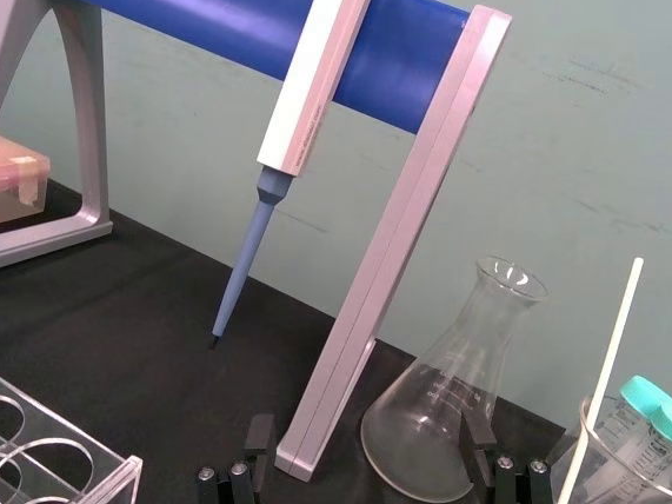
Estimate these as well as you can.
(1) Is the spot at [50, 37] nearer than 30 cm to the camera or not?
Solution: nope
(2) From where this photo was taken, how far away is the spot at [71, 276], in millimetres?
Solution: 378 mm
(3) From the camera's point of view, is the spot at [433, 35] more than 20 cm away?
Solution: yep
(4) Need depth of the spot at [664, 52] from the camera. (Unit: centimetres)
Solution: 50.6 cm
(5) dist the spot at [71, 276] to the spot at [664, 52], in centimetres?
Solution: 63.6 cm
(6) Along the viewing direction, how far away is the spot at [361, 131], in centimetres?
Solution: 65.8 cm
